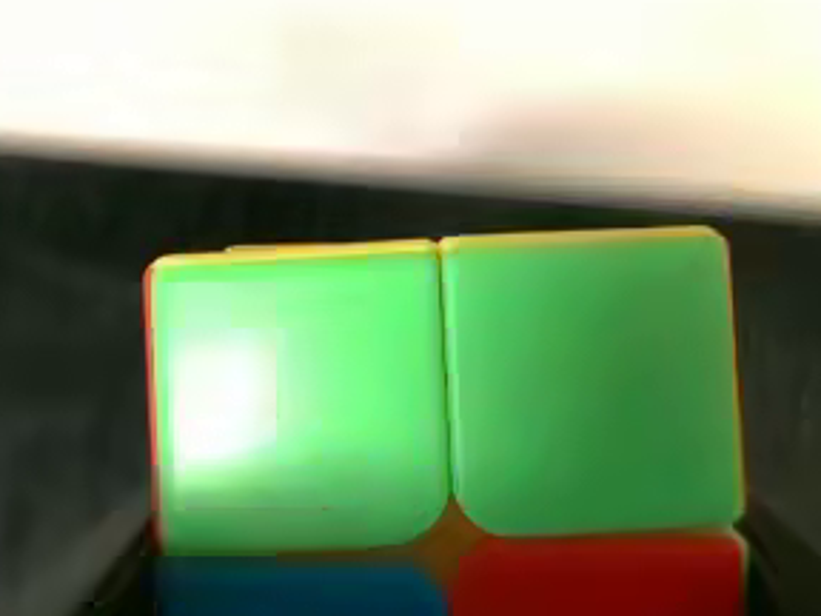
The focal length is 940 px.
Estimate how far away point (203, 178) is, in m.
0.299
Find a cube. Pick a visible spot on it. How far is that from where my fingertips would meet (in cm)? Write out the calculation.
Where the fingertips would meet: at (457, 498), depth ≈ 9.9 cm
Cube: at (588, 315), depth ≈ 8.1 cm
Forward = object depth − fingertip depth = 8.1 − 9.9 = -1.8 cm
Right of the fingertips ≈ 1.1 cm
Down from the fingertips ≈ -2.2 cm
Total distance = √(forward² + right² + down²) = √((-1.8)² + 1.1² + (-2.2)²) = 3.0 cm
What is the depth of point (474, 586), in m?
0.077
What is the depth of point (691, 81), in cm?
24.0
